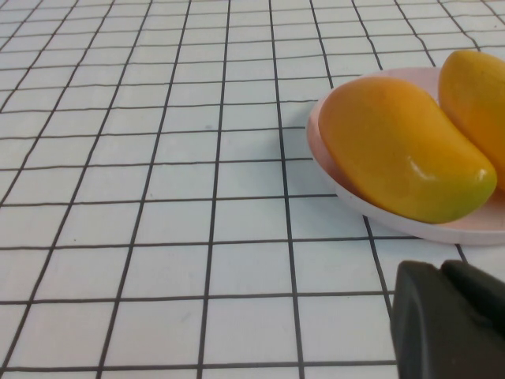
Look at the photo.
Input: Is the mango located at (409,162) wider than what fits between fingers that open to 1 inch? Write 1 for yes and 0 for no.
Output: 1
Input: Is the mango located up or down from the pink plate located at (483,228), as seen in the picture?
Output: up
